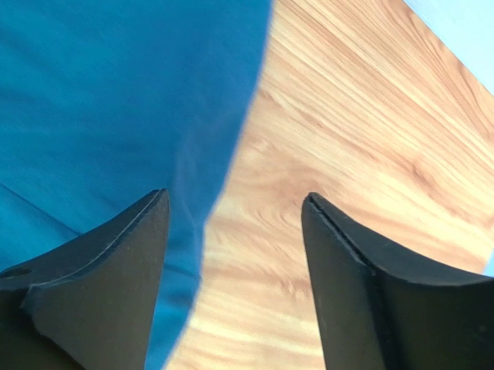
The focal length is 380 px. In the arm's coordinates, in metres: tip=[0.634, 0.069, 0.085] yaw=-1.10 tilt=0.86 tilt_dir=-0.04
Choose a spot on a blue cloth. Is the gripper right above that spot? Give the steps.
Blue cloth: pixel (62, 54)
Going straight down, the gripper lands at: (184, 174)
Error right in the image ≈ -0.053 m
Error up in the image ≈ 0.057 m
Image right, in the arm's axes = (cos(yaw), sin(yaw)) = (cos(-1.10), sin(-1.10)) = (0.454, -0.891)
Image up, in the arm's axes = (-sin(yaw), cos(yaw)) = (0.891, 0.454)
Move = error right · image right + error up · image up = -0.053 · (0.454, -0.891) + 0.057 · (0.891, 0.454) = (0.027, 0.073) m
Goal = tip + move = (0.634, 0.069) + (0.027, 0.073) = (0.661, 0.142) m
Distance to move = √(0.027² + 0.073²) = 0.078 m
Lined up (within 0.02 m)? 0.078 ≥ 0.02, so no
